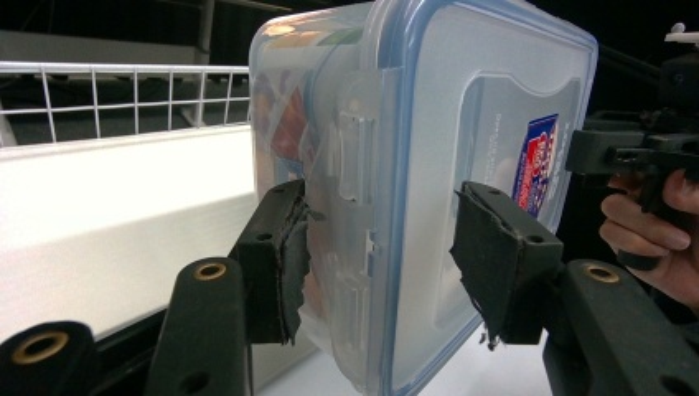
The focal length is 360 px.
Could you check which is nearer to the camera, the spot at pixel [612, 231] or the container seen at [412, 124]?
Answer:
the container seen at [412, 124]
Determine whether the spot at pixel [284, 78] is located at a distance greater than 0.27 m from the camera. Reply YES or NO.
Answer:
NO
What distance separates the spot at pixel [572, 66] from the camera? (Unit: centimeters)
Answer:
~20.1 cm
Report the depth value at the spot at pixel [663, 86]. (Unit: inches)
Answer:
~9.8 in
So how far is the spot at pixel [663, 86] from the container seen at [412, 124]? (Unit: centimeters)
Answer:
~26.6 cm
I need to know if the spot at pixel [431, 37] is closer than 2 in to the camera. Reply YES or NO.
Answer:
NO
